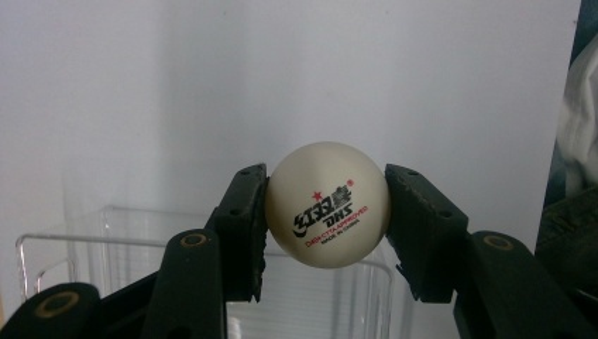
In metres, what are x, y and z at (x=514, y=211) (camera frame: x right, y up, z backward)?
(0.170, -0.033, -0.238)

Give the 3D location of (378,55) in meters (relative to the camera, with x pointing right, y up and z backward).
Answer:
(0.062, 0.086, -0.231)

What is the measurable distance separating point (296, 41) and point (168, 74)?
0.11m

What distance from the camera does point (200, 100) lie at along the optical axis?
0.839ft

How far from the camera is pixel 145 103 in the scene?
26.3 centimetres

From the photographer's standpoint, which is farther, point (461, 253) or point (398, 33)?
point (398, 33)

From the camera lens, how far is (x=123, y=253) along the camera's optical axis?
0.29 metres

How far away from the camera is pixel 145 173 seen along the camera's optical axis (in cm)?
27.4

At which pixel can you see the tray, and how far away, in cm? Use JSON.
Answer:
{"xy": [106, 240], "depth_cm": 29.1}

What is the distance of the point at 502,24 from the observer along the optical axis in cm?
21.7

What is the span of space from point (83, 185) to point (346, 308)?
0.27m

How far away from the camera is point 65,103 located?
273 millimetres

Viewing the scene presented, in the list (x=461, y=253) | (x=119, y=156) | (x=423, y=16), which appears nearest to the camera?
(x=461, y=253)

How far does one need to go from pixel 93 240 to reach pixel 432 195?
32.3cm

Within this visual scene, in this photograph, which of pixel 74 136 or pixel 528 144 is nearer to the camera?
pixel 528 144

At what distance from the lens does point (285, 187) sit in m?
0.09

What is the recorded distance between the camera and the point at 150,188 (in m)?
0.28

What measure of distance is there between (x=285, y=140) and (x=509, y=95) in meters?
0.17
